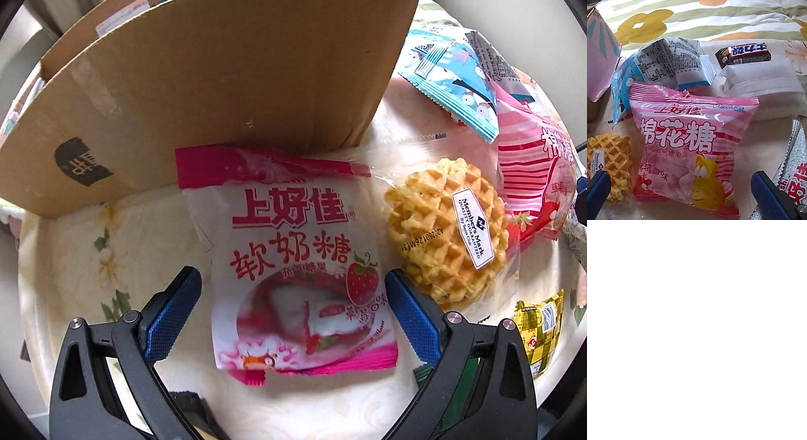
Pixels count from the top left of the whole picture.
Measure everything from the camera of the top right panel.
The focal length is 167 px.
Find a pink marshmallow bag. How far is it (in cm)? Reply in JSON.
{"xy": [687, 151], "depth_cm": 11.6}
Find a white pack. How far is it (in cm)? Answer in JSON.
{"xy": [763, 83], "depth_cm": 15.2}
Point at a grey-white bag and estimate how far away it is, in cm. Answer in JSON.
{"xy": [804, 184], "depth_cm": 8.7}
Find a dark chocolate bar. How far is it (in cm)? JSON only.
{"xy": [744, 54], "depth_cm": 18.9}
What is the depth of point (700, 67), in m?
0.152
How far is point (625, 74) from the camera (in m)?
0.179
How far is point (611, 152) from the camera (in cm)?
18.2
